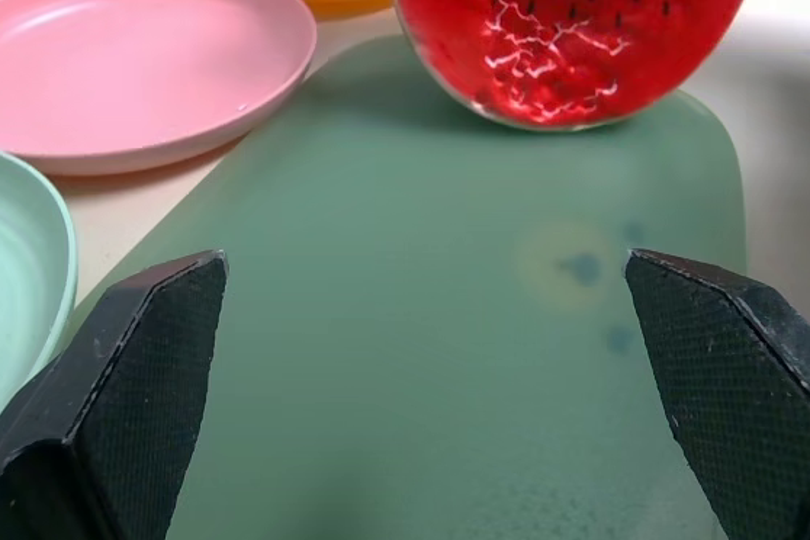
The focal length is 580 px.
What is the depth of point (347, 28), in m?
0.36
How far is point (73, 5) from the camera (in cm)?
35.4
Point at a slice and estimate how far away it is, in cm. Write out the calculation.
Position in the image: (550, 35)
Edge pixels: (400, 21), (719, 39)
Span in the image = sqrt((719 - 400)**2 + (39 - 21)**2) = 320 px
Physical span ~ 13.8 cm
Depth = focal length * physical span / span in the image = 580 * 13.8 / 320 = 25.0 cm
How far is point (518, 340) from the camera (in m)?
0.19
